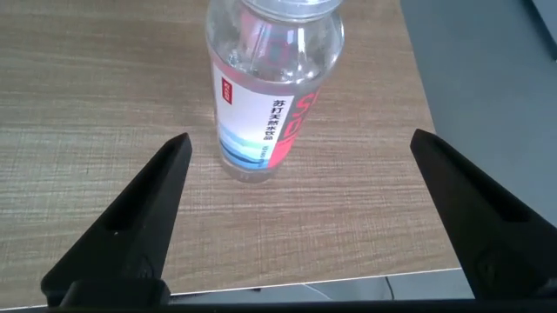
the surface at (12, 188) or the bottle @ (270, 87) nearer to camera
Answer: Looking at the surface at (12, 188) and the bottle @ (270, 87), what sits nearer the lens is the bottle @ (270, 87).
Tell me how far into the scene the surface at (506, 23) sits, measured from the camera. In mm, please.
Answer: Looking through the camera, the surface at (506, 23) is about 1484 mm away.
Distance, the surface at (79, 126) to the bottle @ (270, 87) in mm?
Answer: Measured in 3D, the distance from the surface at (79, 126) to the bottle @ (270, 87) is 213 mm.
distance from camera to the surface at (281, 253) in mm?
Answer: The surface at (281, 253) appears at a camera distance of 243 mm.
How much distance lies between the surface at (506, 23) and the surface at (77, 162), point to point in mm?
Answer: The distance of the surface at (506, 23) from the surface at (77, 162) is about 1988 mm.
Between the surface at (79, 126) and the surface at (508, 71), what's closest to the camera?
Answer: Between the surface at (508, 71) and the surface at (79, 126), the nearer to the camera turns out to be the surface at (79, 126).
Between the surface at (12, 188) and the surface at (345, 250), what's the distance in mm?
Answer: As the crow flies, the surface at (12, 188) to the surface at (345, 250) is 282 mm.
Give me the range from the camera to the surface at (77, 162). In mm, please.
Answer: The surface at (77, 162) lies at roughly 241 mm from the camera.
